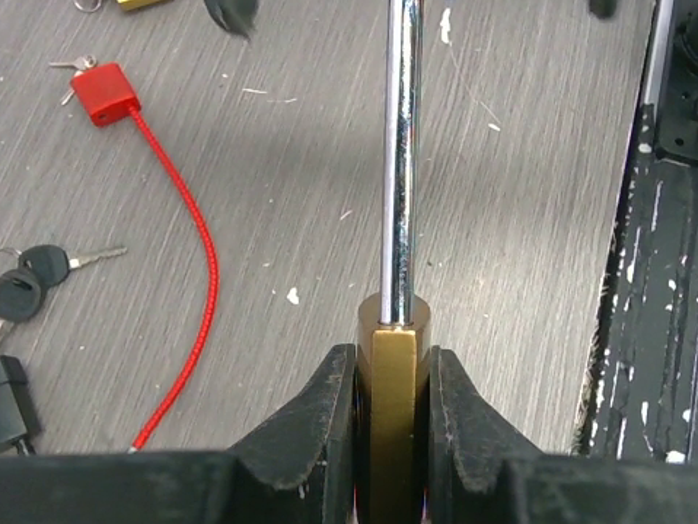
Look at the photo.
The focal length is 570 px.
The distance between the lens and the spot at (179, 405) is 345 mm.
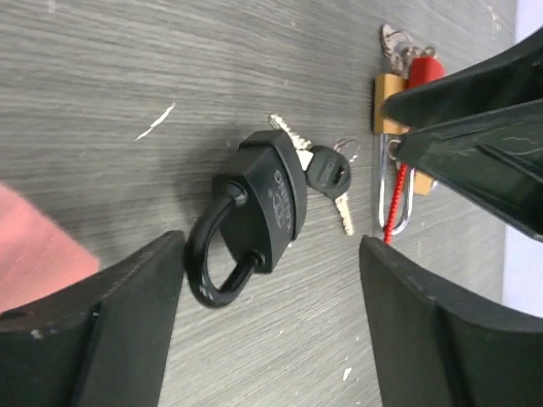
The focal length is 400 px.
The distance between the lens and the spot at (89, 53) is 152 mm.
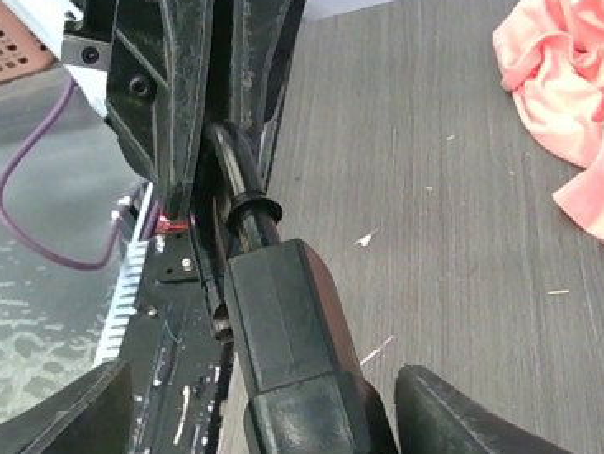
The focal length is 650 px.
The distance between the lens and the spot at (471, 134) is 575 mm.
